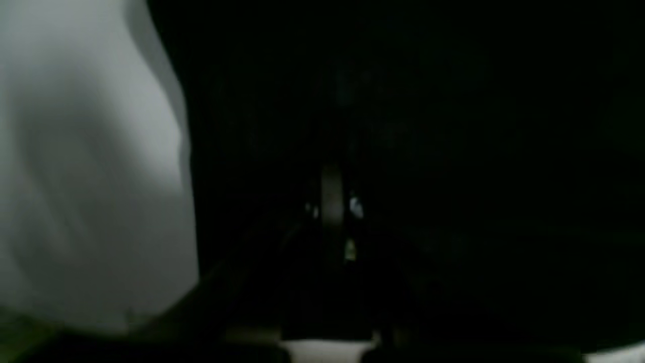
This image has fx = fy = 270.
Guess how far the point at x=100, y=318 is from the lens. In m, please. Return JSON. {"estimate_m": 0.155}
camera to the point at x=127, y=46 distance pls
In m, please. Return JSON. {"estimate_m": 0.119}
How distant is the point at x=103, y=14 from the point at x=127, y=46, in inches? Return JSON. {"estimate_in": 0.7}
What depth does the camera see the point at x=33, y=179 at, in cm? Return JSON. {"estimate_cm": 14.5}
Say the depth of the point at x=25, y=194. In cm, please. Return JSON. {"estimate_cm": 14.9}
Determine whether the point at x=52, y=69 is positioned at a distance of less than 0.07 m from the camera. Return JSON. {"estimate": false}
